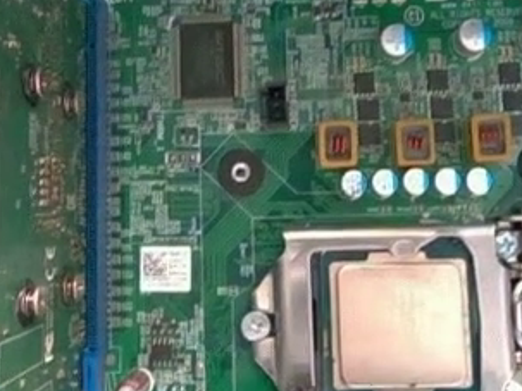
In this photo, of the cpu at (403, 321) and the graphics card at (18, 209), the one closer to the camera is the graphics card.
